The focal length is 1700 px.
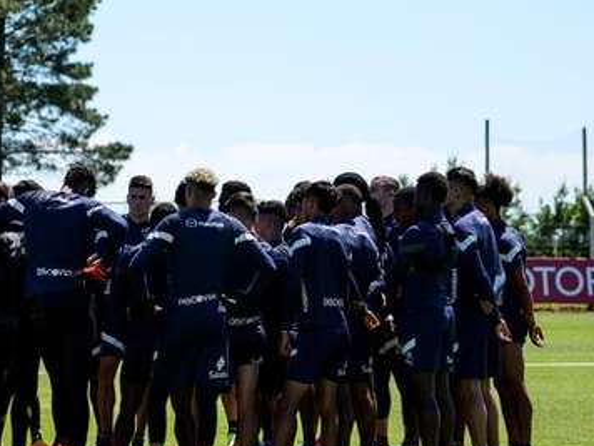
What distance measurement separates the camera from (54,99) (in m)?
77.0

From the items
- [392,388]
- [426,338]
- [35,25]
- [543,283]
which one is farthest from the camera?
[35,25]

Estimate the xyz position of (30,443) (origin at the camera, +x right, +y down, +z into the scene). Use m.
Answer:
(-2.53, 2.09, 16.16)

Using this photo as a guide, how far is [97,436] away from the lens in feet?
53.4

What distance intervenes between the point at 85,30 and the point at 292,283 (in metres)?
67.0

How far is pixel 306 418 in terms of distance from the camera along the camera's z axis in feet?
49.8

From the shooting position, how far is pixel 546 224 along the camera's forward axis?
56.0 meters

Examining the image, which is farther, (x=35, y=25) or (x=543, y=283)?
(x=35, y=25)

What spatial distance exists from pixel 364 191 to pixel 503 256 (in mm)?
1285

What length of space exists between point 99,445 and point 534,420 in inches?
198

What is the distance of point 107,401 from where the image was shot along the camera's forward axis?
588 inches

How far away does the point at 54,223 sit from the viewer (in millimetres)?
13788

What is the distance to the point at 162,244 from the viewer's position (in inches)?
497

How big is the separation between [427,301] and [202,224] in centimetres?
193

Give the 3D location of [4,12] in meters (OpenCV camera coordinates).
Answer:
(-12.56, -9.02, 72.26)

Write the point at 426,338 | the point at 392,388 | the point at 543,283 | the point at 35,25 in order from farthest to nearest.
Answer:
the point at 35,25, the point at 543,283, the point at 392,388, the point at 426,338

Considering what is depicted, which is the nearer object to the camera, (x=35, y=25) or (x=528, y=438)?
(x=528, y=438)

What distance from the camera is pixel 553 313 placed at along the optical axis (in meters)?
47.5

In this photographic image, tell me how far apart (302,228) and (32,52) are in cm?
6460

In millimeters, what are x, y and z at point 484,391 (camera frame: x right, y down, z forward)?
(1484, 1334, 13711)

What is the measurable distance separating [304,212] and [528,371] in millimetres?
11657

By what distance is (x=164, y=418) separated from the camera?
12.8m

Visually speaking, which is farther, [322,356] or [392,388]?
[392,388]
